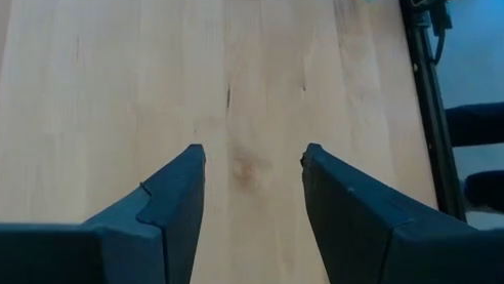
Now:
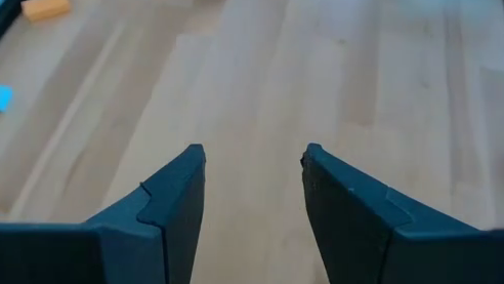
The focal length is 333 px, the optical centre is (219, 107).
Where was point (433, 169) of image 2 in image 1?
[318, 34]
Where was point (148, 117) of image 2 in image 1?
[10, 44]
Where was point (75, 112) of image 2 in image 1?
out of view
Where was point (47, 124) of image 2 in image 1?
out of view
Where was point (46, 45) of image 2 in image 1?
out of view
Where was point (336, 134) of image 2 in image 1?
[224, 19]
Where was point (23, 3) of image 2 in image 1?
out of view
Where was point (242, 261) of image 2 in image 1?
[153, 165]
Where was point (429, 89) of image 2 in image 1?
out of view
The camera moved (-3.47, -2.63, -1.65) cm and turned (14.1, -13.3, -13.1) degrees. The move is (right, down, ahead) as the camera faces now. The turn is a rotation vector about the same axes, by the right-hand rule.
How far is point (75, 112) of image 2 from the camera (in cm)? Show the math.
Same point in image 1: out of view, so can't triangulate
Depth by eye: about 41.8 cm
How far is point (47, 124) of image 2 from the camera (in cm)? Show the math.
Same point in image 1: out of view, so can't triangulate
Depth by eye: about 41.0 cm
